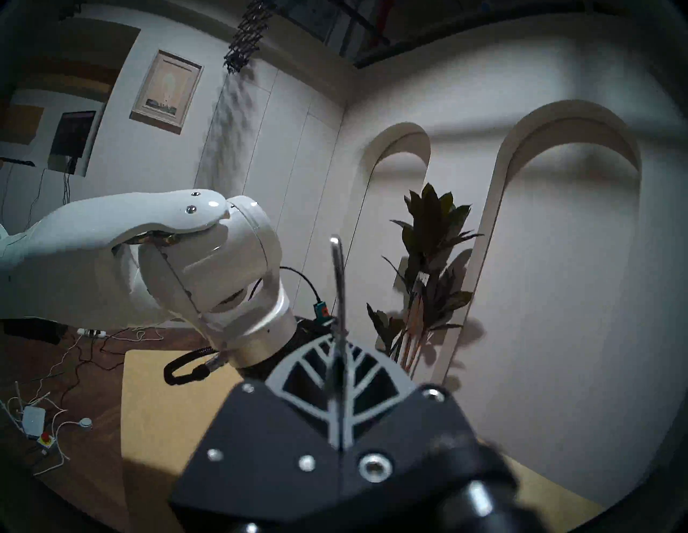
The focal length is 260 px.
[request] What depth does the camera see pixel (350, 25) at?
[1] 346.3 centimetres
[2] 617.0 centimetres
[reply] 1
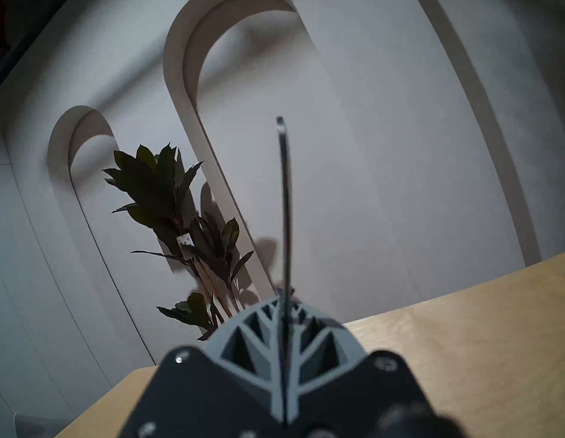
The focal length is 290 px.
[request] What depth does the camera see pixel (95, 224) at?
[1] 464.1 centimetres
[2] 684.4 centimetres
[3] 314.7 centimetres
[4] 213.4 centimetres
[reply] 4
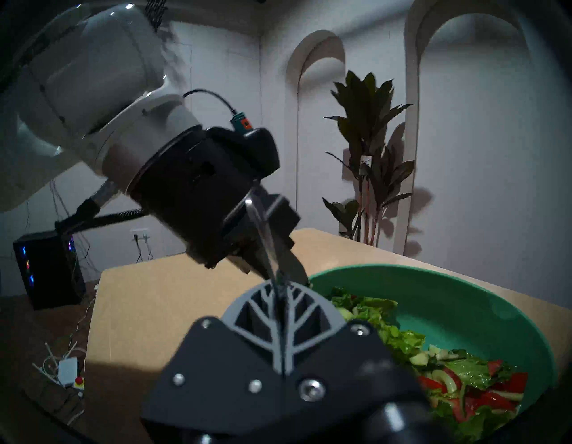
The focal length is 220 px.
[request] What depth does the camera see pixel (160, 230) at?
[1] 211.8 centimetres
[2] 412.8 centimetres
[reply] 1
